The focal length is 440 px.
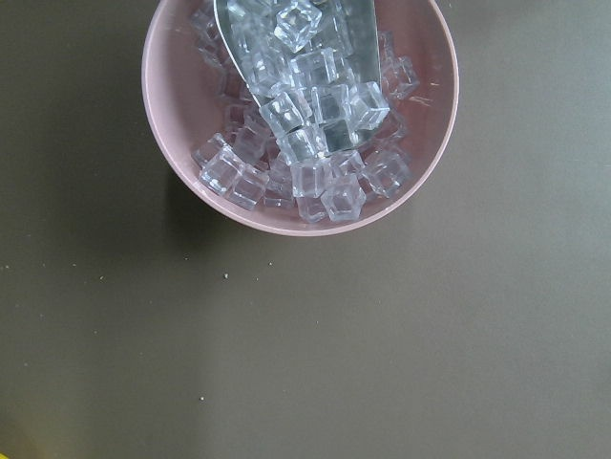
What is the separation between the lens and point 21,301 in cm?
34.7

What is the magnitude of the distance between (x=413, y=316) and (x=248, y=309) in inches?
5.45

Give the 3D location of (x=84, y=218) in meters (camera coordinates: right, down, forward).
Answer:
(-0.179, -0.008, 0.355)

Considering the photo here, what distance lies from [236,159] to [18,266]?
0.656ft

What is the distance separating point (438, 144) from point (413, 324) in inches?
6.34

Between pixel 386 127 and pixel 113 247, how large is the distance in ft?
0.770

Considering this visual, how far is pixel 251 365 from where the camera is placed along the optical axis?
359 mm

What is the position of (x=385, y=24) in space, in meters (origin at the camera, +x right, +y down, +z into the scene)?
(0.058, -0.151, 0.329)

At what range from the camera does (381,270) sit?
0.372 m

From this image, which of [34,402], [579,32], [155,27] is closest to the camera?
[155,27]

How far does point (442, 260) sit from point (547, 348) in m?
0.119

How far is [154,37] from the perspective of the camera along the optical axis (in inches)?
10.68

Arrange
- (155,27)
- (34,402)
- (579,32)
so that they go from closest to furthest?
(155,27), (34,402), (579,32)

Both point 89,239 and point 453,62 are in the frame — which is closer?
point 453,62

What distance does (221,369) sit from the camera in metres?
0.357

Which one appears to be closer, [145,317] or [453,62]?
[453,62]

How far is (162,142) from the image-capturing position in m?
0.266

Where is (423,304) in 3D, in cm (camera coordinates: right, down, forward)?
(9.9, 6.5, 37.3)

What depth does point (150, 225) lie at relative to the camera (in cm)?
35.9

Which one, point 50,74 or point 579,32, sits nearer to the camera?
point 50,74

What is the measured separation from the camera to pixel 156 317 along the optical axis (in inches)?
13.98

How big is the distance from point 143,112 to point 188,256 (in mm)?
124

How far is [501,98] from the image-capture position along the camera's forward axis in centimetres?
38.8
